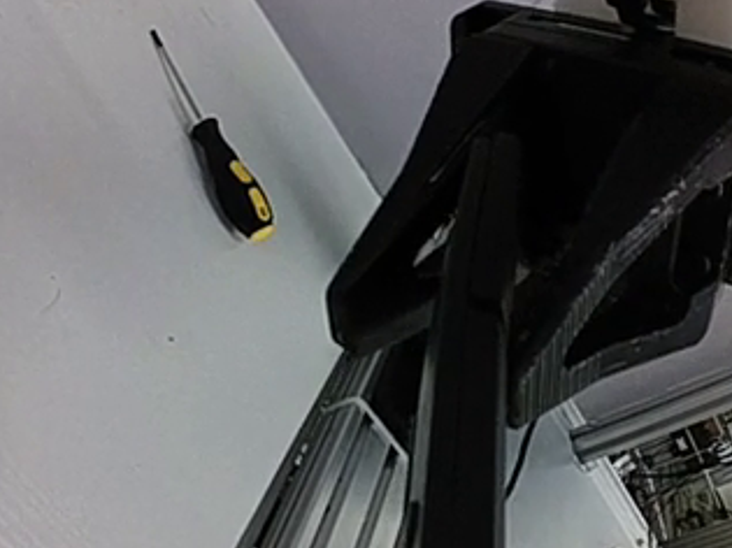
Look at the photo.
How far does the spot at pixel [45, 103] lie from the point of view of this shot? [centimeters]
~39.1 cm
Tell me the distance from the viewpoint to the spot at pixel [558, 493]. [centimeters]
~72.8 cm
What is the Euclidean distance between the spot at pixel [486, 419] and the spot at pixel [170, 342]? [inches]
~12.8 in
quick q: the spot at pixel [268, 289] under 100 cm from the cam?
yes
